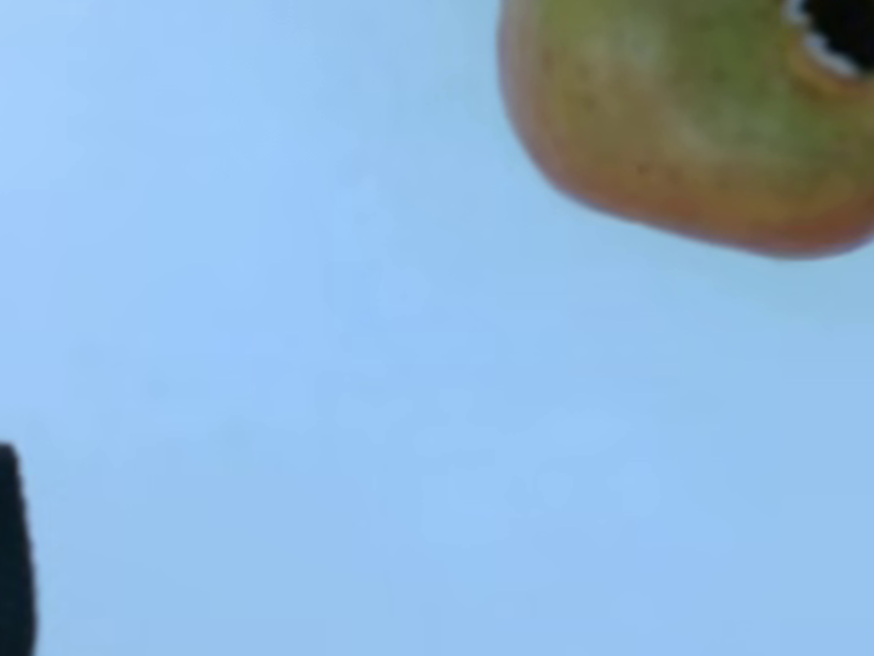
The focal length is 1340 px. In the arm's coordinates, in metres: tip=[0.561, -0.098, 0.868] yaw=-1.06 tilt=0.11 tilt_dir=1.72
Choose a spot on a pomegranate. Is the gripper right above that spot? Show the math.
Pomegranate: pixel (759, 10)
Where the gripper would land: (578, 175)
Error right in the image ≈ 0.024 m
Error up in the image ≈ 0.027 m
Image right, in the arm's axes = (cos(yaw), sin(yaw)) = (cos(-1.06), sin(-1.06)) = (0.489, -0.872)
Image up, in the arm's axes = (-sin(yaw), cos(yaw)) = (0.872, 0.489)
Move = error right × image right + error up × image up = 0.024 × (0.489, -0.872) + 0.027 × (0.872, 0.489) = (0.035, -0.008) m
Target = tip + move = (0.561, -0.098) + (0.035, -0.008) = (0.596, -0.106) m
Distance to move = √(0.035² + (-0.008)²) = 0.036 m
Lined up (within 0.02 m)? 0.036 ≥ 0.02, so no
